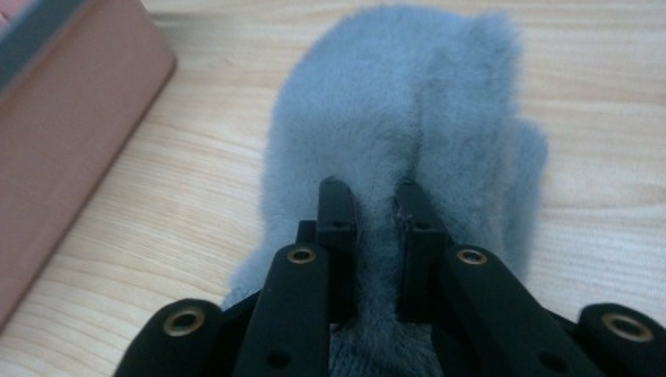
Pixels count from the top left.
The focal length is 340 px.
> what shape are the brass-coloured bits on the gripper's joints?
they're round, like little rings.
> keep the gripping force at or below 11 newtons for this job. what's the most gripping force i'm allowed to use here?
you can use up to 11 newtons.
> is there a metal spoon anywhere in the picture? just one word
no
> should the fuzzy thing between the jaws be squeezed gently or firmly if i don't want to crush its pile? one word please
gently
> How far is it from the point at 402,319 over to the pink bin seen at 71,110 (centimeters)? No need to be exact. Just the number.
21
